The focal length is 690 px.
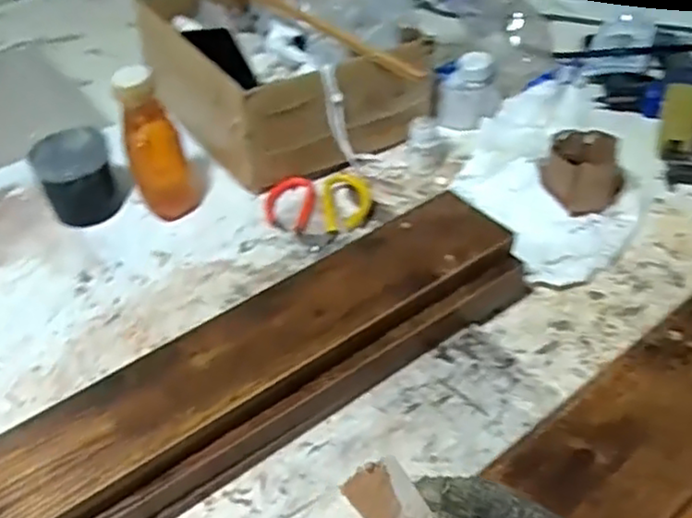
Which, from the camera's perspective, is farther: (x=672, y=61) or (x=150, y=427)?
(x=672, y=61)

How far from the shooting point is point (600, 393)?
0.446 m

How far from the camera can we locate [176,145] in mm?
708

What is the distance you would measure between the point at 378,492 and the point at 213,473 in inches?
8.70

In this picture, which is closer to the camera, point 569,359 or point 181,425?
point 181,425

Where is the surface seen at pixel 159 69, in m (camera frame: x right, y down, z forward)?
(-0.232, -0.236, 0.853)

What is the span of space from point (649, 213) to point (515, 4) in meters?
0.532

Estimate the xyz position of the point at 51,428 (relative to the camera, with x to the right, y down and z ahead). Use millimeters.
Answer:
(-207, 119, 478)

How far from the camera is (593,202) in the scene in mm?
714

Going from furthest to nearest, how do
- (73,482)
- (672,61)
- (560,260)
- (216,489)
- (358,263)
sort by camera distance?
1. (672,61)
2. (560,260)
3. (358,263)
4. (216,489)
5. (73,482)

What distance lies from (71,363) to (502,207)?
1.456 feet

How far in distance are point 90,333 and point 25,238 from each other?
0.587 ft

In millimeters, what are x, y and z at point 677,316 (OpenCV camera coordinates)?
(235, 41, 497)

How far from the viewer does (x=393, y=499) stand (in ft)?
1.011

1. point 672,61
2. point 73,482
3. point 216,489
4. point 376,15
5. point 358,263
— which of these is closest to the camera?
point 73,482

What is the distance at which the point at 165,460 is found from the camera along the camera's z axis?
47.1 cm

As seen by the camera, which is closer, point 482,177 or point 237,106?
point 237,106

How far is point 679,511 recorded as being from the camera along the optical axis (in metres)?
0.389

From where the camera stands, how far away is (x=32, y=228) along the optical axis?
29.55 inches

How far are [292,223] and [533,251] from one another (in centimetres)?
24.5

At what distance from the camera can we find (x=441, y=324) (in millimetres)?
590

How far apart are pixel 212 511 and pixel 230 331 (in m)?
0.132

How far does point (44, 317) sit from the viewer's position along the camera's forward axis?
645 mm
